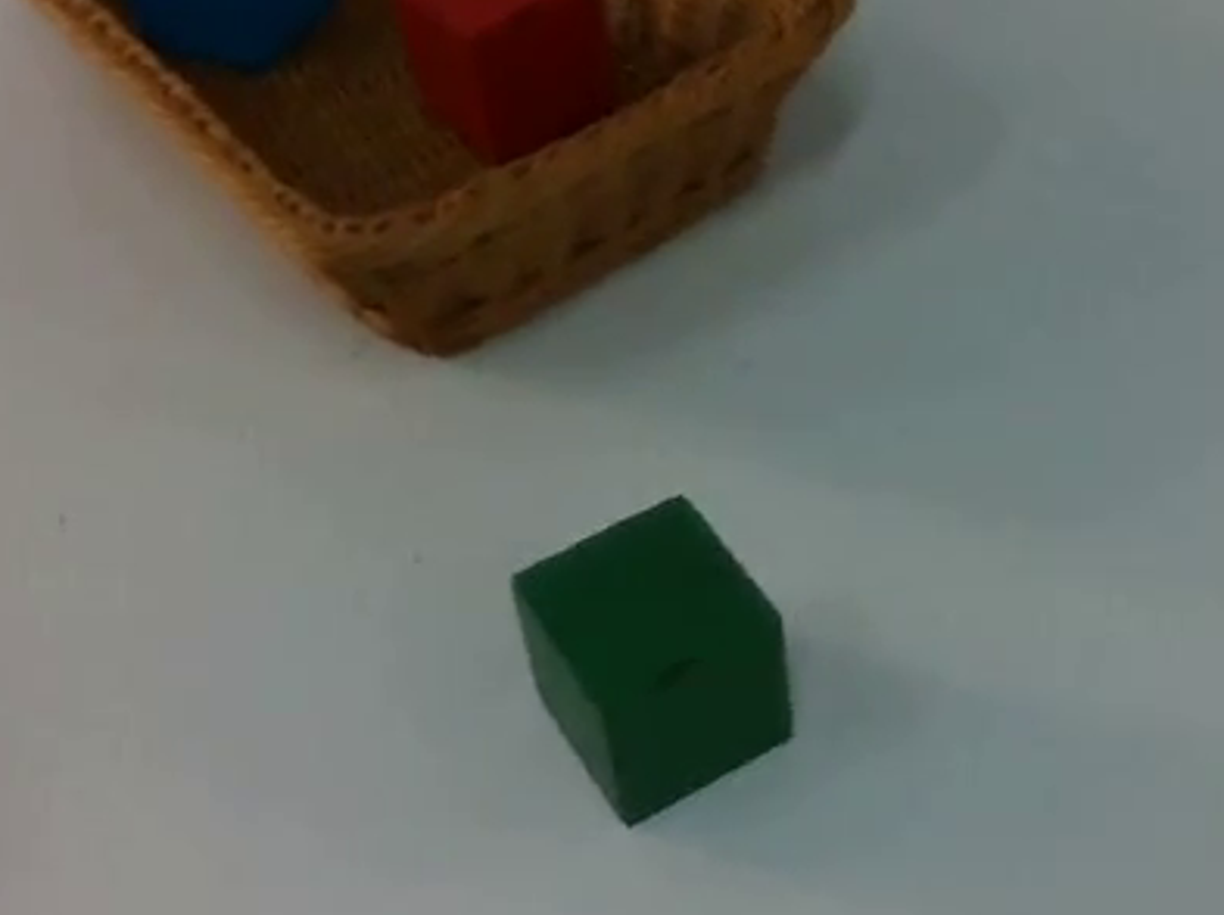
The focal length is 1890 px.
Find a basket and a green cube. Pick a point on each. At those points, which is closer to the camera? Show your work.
Basket: at (543, 262), depth ≈ 56.6 cm
Green cube: at (652, 658), depth ≈ 43.3 cm
Comparison: 43.3 < 56.6
Answer: green cube
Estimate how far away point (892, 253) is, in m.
0.594
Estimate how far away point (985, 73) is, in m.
0.650
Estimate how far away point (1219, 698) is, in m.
0.475
